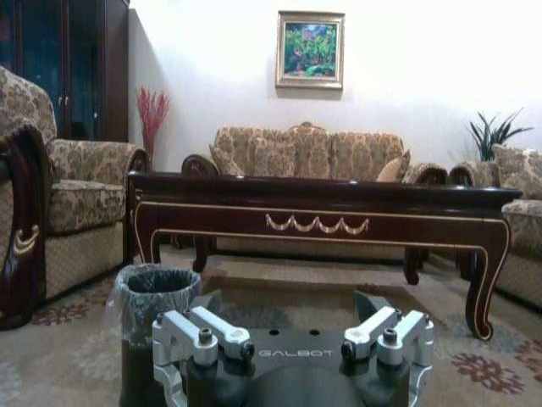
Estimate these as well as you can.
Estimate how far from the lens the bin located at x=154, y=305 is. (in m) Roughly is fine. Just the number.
0.69
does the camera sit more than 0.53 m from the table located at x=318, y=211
Yes
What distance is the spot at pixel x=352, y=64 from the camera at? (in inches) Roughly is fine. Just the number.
122
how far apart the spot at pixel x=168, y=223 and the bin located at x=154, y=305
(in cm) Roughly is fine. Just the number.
57
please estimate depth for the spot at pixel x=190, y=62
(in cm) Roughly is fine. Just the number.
318
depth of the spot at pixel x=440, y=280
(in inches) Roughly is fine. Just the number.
76
